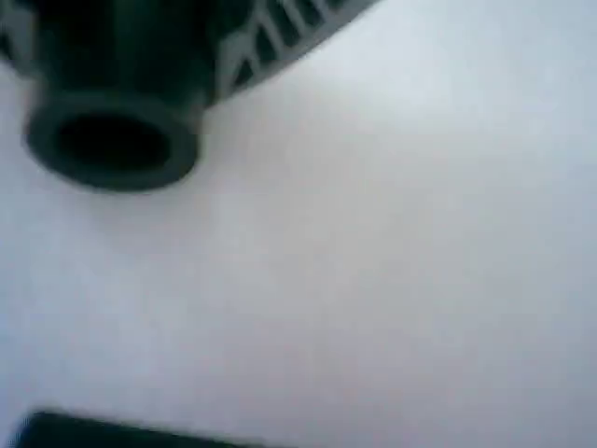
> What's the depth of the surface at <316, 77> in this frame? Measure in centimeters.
About 11.6 centimeters.
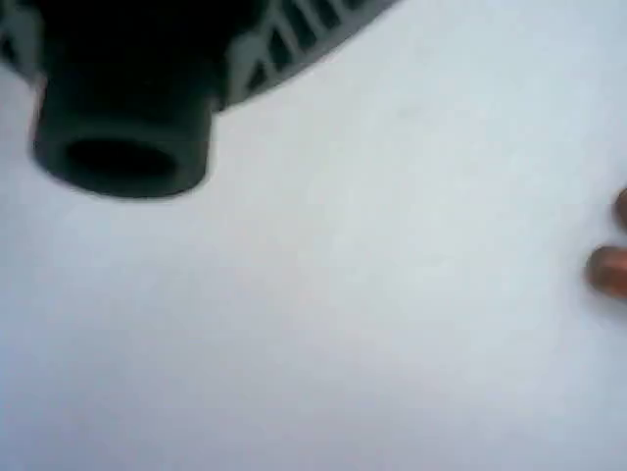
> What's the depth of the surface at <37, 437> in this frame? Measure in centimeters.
About 24.3 centimeters.
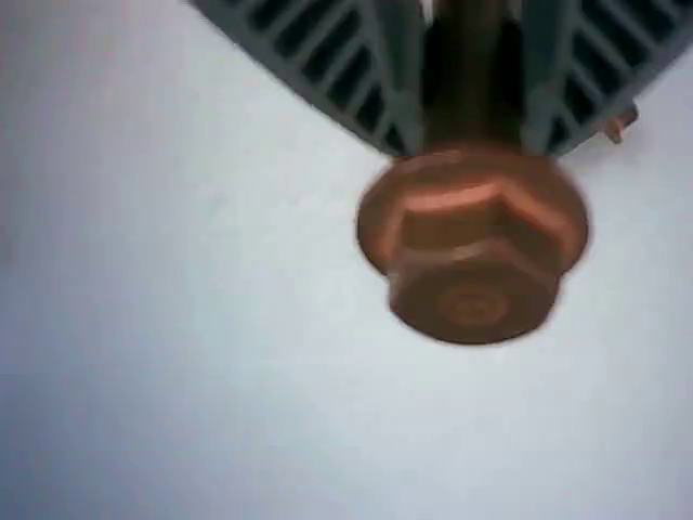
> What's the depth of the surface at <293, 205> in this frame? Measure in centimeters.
About 27.6 centimeters.
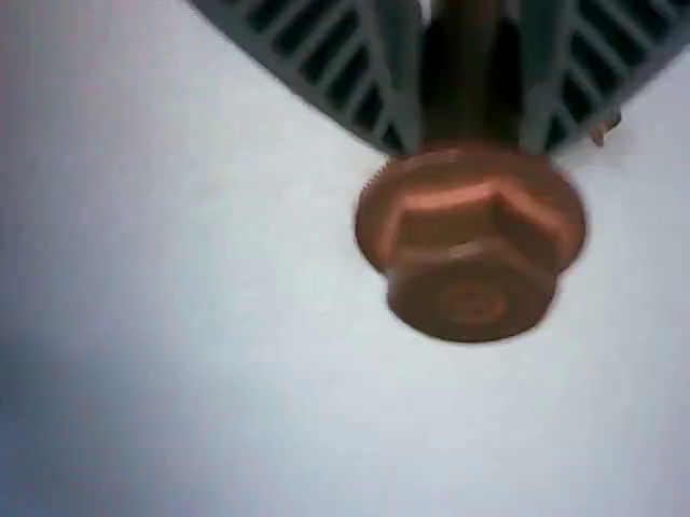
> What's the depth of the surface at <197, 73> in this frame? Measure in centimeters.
About 26.7 centimeters.
